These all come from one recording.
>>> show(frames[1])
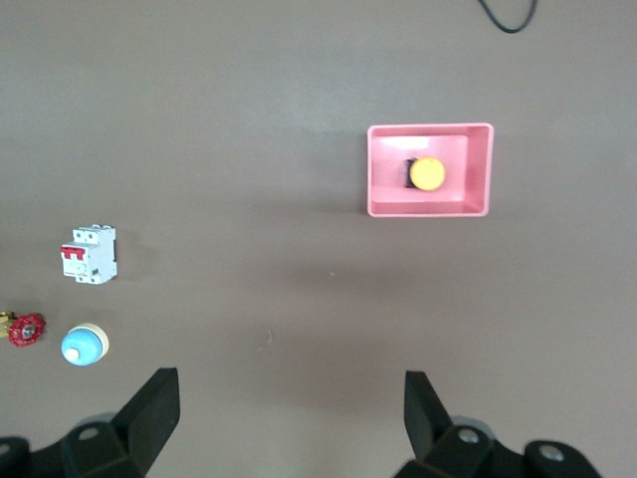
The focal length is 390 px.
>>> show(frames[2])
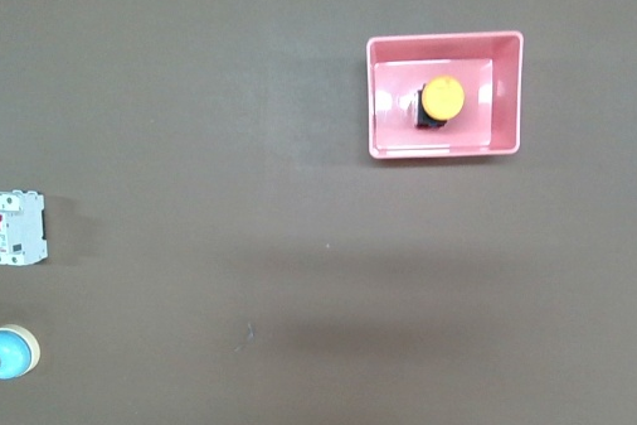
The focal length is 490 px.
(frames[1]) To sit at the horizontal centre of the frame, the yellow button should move left.
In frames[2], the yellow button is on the right.
